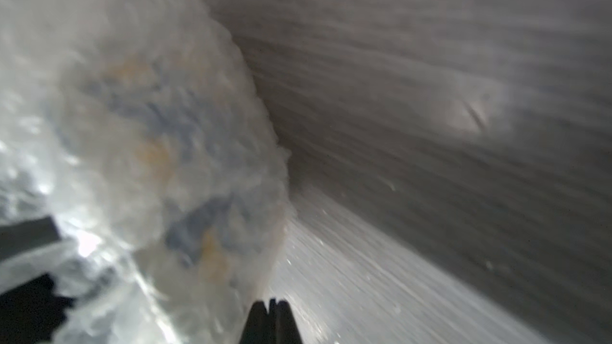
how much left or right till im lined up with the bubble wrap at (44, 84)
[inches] Roughly 1.6 inches left for the bubble wrap at (44, 84).
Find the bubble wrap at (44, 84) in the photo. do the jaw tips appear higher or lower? In the photo, the jaw tips appear lower than the bubble wrap at (44, 84).
